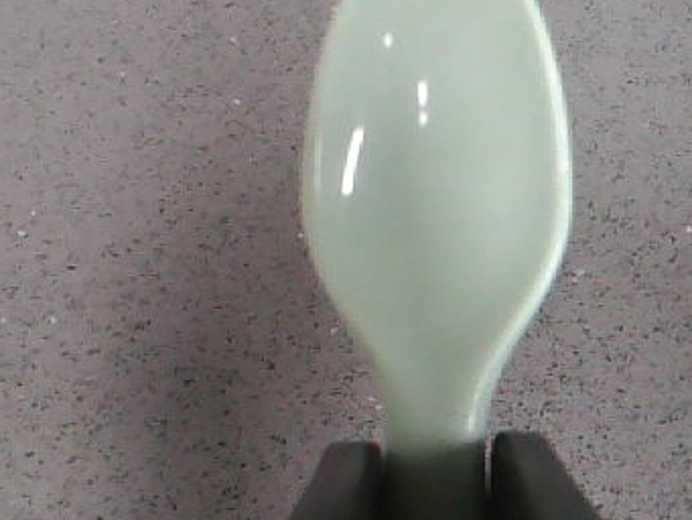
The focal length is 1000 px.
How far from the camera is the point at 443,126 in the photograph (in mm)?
129

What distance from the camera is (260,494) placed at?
15.47 inches

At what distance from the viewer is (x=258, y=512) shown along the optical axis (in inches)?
15.34

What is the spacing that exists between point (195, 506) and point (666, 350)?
0.198m

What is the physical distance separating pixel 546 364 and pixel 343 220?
0.297 m

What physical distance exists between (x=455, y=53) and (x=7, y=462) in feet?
1.079

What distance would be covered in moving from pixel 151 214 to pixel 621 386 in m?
0.216

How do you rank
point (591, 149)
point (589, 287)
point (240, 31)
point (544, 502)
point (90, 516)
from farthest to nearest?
1. point (240, 31)
2. point (591, 149)
3. point (589, 287)
4. point (90, 516)
5. point (544, 502)

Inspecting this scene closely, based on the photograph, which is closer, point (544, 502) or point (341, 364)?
point (544, 502)

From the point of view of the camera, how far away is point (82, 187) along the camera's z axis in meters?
0.460

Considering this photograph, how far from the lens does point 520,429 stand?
0.397m

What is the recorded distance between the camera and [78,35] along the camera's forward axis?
499mm

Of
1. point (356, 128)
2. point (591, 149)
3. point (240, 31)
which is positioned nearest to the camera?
point (356, 128)

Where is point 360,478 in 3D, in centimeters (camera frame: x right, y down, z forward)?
(0.2, 2.2, 10.4)

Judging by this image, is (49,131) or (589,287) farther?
(49,131)

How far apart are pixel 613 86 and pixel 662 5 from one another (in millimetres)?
57

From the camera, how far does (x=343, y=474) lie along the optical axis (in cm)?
10.5

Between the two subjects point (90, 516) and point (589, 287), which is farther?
point (589, 287)

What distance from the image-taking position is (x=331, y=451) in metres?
0.111

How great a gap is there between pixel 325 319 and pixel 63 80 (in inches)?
6.95

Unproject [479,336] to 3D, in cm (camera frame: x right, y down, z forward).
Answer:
(1.6, 0.9, 12.2)

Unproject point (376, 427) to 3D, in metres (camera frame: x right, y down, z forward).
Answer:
(0.013, 0.067, 0.403)

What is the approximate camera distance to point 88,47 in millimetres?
495
